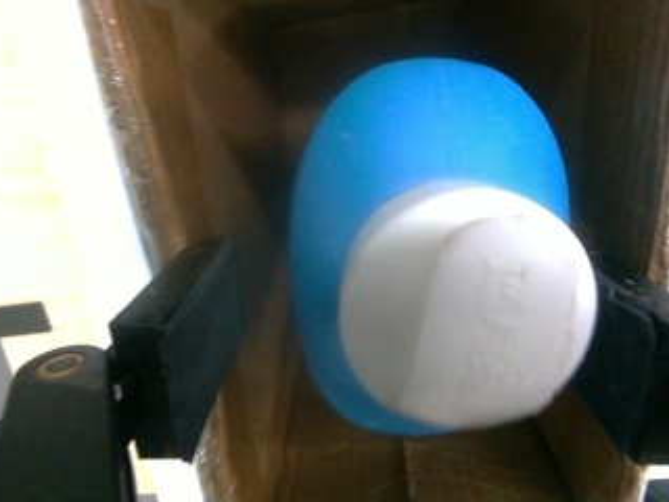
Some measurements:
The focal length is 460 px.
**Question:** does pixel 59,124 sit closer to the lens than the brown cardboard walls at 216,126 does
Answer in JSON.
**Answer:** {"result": false}

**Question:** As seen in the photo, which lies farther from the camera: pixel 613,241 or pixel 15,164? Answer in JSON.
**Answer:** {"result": "pixel 15,164"}

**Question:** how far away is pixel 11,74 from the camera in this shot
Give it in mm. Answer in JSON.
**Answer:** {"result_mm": 251}

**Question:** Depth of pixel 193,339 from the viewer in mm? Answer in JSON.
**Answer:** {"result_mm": 73}

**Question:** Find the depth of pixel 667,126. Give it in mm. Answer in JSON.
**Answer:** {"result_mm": 80}

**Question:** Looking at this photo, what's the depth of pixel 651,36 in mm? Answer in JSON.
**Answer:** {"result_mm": 83}

